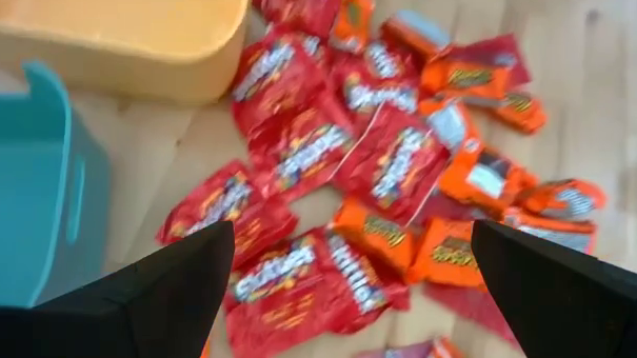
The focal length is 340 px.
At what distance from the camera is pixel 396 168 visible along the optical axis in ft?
0.825

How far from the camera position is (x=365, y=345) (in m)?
0.233

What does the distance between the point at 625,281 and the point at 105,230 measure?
26.3 centimetres

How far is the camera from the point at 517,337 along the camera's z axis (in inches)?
3.24

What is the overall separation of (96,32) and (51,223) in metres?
0.155

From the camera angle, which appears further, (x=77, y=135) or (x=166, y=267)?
(x=77, y=135)

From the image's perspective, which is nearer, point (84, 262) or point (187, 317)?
point (187, 317)

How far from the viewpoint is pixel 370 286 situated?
233mm

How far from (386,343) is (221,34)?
0.276 m

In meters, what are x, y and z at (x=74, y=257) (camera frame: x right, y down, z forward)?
(-0.132, 0.042, 0.184)

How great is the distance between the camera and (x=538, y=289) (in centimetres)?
7.5

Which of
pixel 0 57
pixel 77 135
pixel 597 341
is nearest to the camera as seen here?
pixel 597 341

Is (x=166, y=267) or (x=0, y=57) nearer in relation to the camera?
(x=166, y=267)

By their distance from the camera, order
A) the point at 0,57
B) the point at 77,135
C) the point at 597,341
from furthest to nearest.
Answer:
the point at 0,57
the point at 77,135
the point at 597,341

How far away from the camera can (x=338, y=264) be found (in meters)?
0.233

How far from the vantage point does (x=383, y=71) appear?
0.283 meters

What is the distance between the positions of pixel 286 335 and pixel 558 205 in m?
0.222

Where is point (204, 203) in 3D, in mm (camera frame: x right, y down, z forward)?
(-79, 17, 238)

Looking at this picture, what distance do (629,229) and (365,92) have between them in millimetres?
259

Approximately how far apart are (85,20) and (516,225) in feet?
1.238

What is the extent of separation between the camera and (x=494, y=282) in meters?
0.091

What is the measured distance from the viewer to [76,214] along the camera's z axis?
0.606ft

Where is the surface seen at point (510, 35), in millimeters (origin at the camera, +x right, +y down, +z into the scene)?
(187, -140, 327)
